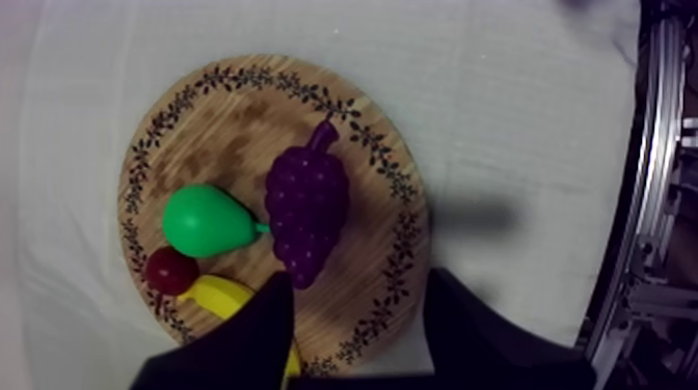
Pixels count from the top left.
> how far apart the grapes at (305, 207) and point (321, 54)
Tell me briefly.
Roughly 14.1cm in a straight line.
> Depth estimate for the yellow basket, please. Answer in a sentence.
I can't tell, because I don't see any yellow basket.
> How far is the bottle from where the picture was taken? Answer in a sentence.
I can't see the bottle here.
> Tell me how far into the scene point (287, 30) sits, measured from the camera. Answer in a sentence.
It's 34.7cm away.
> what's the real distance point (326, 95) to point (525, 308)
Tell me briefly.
26.2cm or so.
